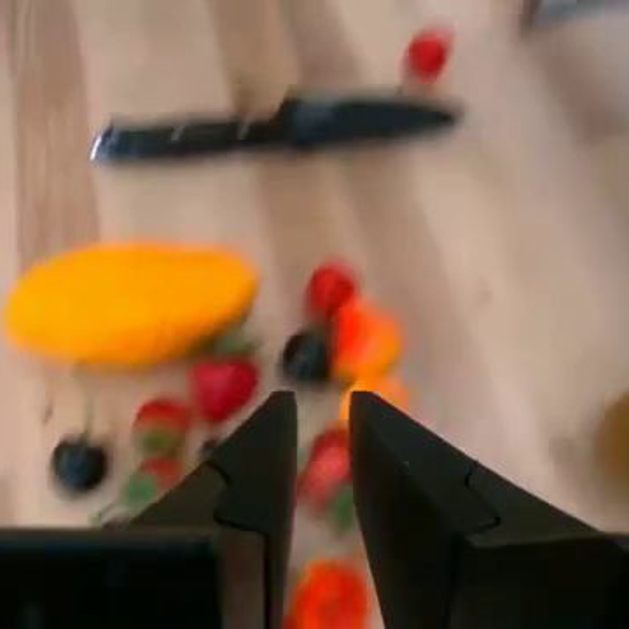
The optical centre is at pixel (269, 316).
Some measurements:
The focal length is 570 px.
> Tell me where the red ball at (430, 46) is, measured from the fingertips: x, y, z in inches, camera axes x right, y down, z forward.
(3.1, -6.7, 8.3)
